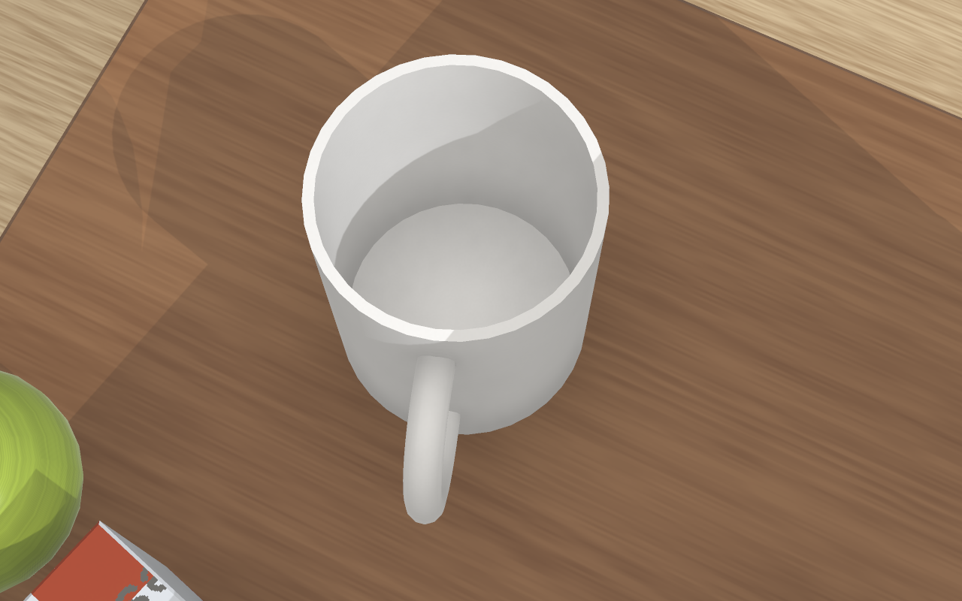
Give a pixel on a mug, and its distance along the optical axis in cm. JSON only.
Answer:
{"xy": [456, 246], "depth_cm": 49.6}

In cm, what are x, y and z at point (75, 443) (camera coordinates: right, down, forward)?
(-11.6, 4.1, 45.0)

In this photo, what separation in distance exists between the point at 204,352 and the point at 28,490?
0.082m

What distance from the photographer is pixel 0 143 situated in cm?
117.0

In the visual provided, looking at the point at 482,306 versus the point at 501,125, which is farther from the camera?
the point at 482,306

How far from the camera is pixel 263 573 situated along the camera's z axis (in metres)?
0.470

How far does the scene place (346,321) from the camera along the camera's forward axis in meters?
0.413

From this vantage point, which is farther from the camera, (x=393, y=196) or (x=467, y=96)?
(x=393, y=196)

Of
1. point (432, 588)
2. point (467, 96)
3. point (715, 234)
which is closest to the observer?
point (467, 96)

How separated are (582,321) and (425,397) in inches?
2.64

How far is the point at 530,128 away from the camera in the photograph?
1.406 feet

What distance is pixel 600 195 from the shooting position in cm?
39.4

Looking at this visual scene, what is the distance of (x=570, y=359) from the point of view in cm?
46.6

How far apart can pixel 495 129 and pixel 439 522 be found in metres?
0.121

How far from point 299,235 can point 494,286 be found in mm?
65

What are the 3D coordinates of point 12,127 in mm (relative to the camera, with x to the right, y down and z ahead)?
(-350, -129, 1174)

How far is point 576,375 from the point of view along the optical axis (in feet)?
1.598

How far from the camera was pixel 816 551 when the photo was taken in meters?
0.470
